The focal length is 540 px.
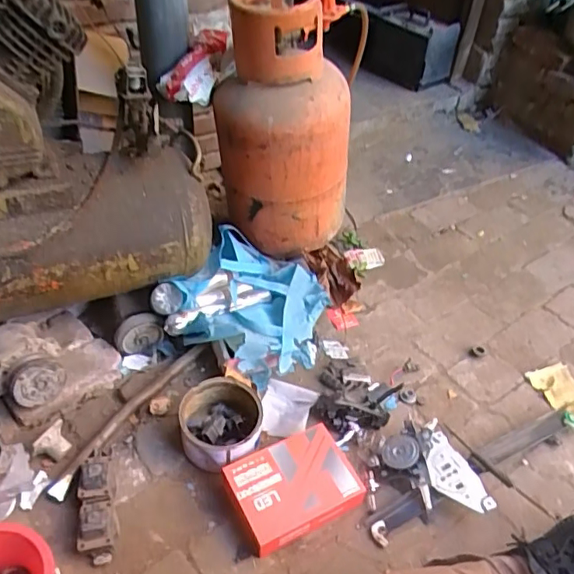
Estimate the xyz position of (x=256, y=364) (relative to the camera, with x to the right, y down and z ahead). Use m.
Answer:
(-0.065, 0.163, 1.128)

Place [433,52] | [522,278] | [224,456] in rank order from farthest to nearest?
[433,52] → [522,278] → [224,456]

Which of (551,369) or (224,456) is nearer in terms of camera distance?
(224,456)

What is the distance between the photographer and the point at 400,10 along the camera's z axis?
7.369 ft

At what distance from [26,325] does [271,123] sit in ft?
2.119

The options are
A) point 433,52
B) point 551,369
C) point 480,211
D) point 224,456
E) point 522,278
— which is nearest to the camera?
point 224,456

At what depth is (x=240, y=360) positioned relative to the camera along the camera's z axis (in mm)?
1095

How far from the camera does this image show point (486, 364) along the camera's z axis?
1.221 meters

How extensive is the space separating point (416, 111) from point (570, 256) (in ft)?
2.813

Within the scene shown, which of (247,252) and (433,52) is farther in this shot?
(433,52)

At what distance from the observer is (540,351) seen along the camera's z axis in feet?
4.131

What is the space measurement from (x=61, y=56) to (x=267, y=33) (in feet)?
1.432

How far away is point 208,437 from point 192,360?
0.695ft

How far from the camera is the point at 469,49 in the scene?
2176 mm

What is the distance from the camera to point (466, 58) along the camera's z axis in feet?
7.014

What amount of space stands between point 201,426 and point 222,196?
878 mm

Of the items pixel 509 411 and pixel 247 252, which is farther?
pixel 247 252

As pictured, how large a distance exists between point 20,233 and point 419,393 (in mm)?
831

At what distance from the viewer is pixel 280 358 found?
1.155m

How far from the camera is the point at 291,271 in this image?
4.163ft

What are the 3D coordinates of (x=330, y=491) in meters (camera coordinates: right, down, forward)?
(0.075, 0.352, 0.916)

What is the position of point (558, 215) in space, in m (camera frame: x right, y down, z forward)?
(0.846, -0.224, 1.695)

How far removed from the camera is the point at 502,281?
143.2 cm
